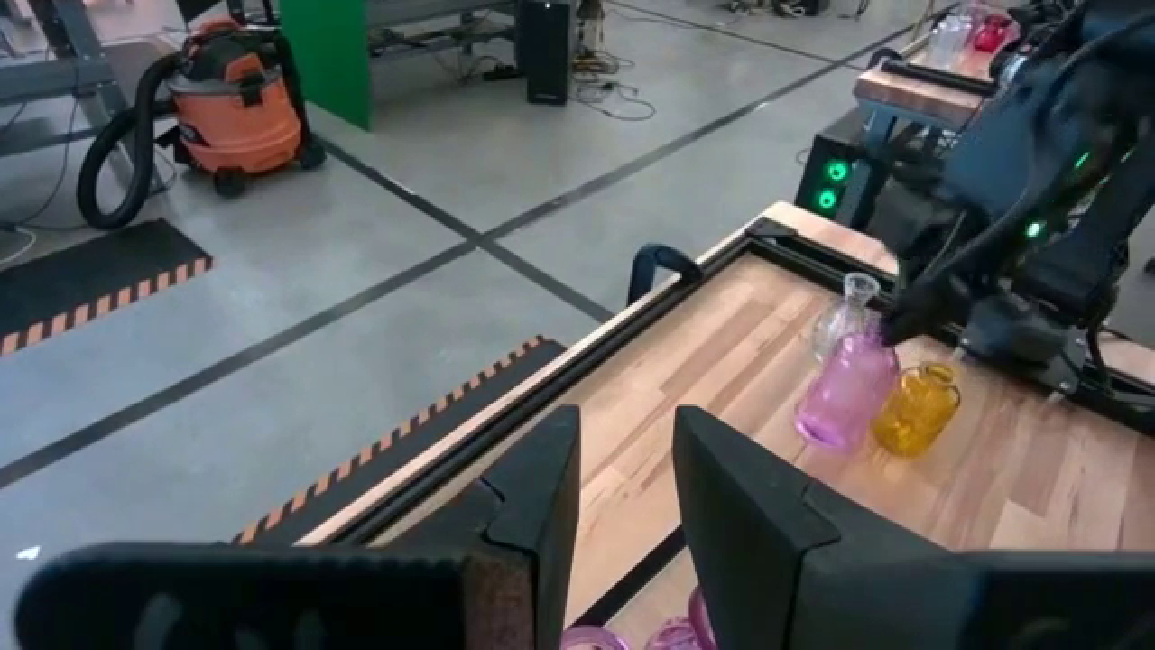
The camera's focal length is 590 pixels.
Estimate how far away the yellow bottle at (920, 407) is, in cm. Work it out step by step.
Real span ≈ 10.0 cm
Edges: (893, 451), (945, 367)
Span in pixels = sqrt((945 - 893)^2 + (451 - 367)^2) = 99 px
Distance = focal length * real span / span in pixels = 590 * 10.0 / 99 = 59.6 cm
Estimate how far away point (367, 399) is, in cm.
174.8
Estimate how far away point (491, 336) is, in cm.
199.2
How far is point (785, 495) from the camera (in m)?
0.070
